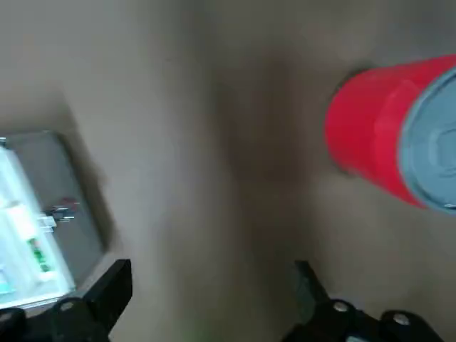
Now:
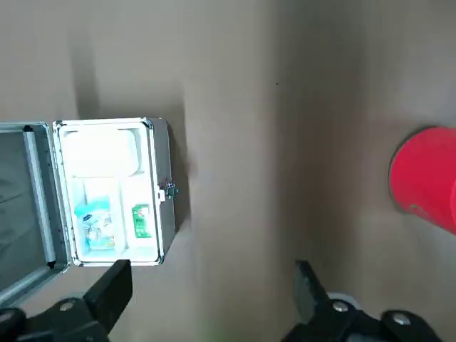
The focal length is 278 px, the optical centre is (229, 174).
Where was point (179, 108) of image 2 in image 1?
[66, 115]
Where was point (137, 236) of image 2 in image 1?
[44, 269]
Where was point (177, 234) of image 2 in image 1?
[107, 254]
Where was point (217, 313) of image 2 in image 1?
[176, 326]
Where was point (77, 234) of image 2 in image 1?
out of view
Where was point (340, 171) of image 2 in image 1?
[269, 145]
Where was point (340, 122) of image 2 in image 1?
[254, 89]
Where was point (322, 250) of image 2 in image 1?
[272, 238]
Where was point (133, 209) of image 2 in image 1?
[27, 242]
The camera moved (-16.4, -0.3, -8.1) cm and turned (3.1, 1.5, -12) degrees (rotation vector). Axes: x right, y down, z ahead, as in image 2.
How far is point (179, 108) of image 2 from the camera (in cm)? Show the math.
Same point in image 1: (66, 115)
Lens distortion: small
With the camera's turn undone = (66, 115) rotated by (-3.1, -1.5, 12) degrees = (73, 96)
Shift in x = 73 - 179 = -106 px
Pixels from centre = 73 - 229 = -156 px
Depth = (focal length · move right - pixels from centre · move ahead) / shift = (278 · (-16.4) - (-156) · (-8.1)) / (-106) = (-4559.2 - 1263.6) / (-106) = -5822.8 / (-106) = 54.9 cm
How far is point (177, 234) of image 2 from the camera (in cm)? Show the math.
Same point in image 1: (107, 254)
Lens distortion: small
With the camera's turn undone = (107, 254) rotated by (-3.1, -1.5, 12) degrees = (80, 243)
Shift in x = 80 - 177 = -97 px
Pixels from centre = 80 - 229 = -149 px
Depth = (focal length · move right - pixels from centre · move ahead) / shift = (278 · (-16.4) - (-149) · (-8.1)) / (-97) = (-4559.2 - 1206.9) / (-97) = -5766.1 / (-97) = 59.4 cm
